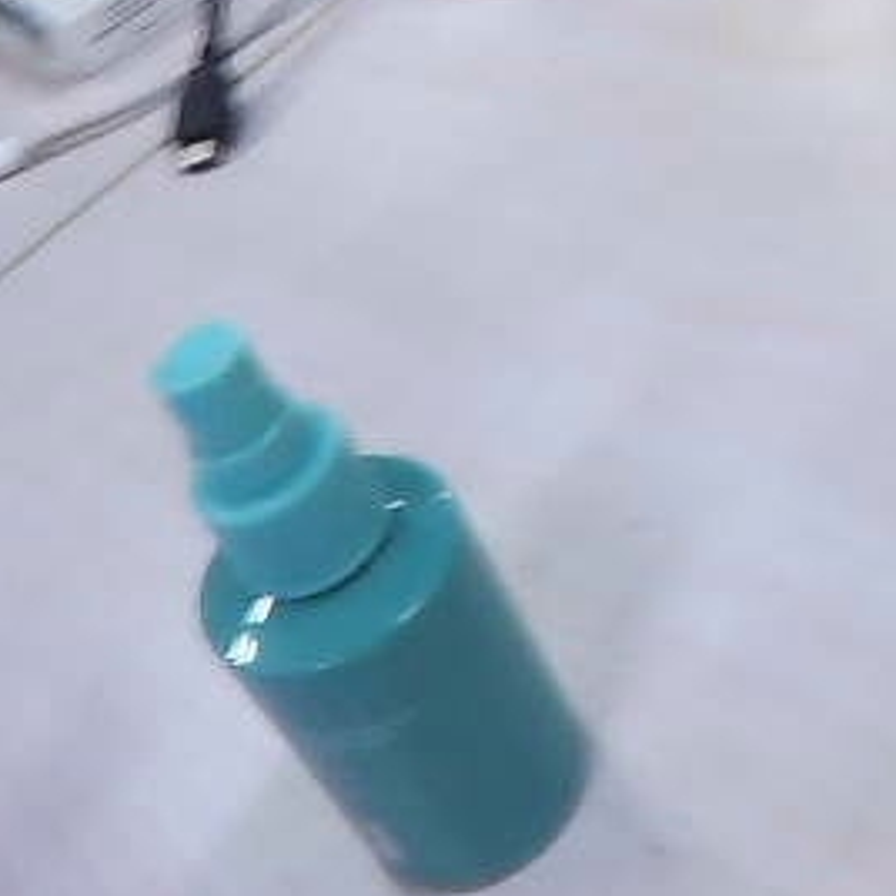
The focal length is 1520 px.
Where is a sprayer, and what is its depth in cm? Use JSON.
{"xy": [372, 670], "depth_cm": 23.9}
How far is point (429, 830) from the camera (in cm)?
26.7
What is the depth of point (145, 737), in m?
0.33
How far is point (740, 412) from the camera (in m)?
0.34
